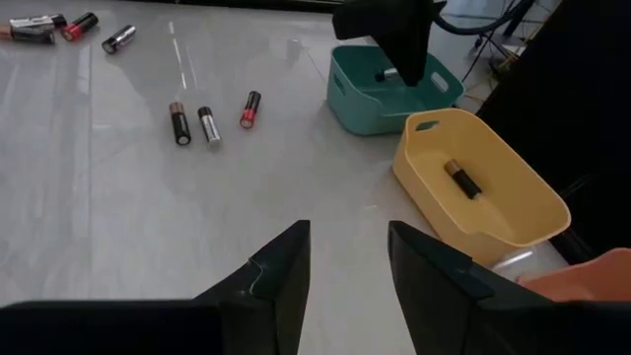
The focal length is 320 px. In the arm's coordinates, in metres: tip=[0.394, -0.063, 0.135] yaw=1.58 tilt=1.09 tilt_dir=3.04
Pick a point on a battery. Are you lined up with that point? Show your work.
Battery: at (119, 39)
Spot straight below the gripper: (290, 345)
Gap right in the image ≈ -0.220 m
Gap up in the image ≈ 0.306 m
Image right, in the arm's axes = (cos(yaw), sin(yaw)) = (cos(1.58), sin(1.58)) = (-0.009, 1.000)
Image up, in the arm's axes = (-sin(yaw), cos(yaw)) = (-1.000, -0.009)
Move = gap right × image right + gap up × image up = -0.220 × (-0.009, 1.000) + 0.306 × (-1.000, -0.009) = (-0.304, -0.223) m
Goal = tip + move = (0.394, -0.063) + (-0.304, -0.223) = (0.090, -0.286) m
Distance to move = √((-0.304)² + (-0.223)²) = 0.377 m
Lined up (within 0.02 m)? 0.377 ≥ 0.02, so no
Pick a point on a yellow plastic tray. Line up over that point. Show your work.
Yellow plastic tray: at (452, 136)
Spot straight below the gripper: (290, 345)
Gap right in the image ≈ 0.167 m
Gap up in the image ≈ 0.216 m
Image right, in the arm's axes = (cos(yaw), sin(yaw)) = (cos(1.58), sin(1.58)) = (-0.009, 1.000)
Image up, in the arm's axes = (-sin(yaw), cos(yaw)) = (-1.000, -0.009)
Move = gap right × image right + gap up × image up = 0.167 × (-0.009, 1.000) + 0.216 × (-1.000, -0.009) = (-0.218, 0.165) m
Goal = tip + move = (0.394, -0.063) + (-0.218, 0.165) = (0.176, 0.102) m
Distance to move = √((-0.218)² + 0.165²) = 0.273 m
Lined up before the move (within 0.02 m)? 0.273 ≥ 0.02, so no
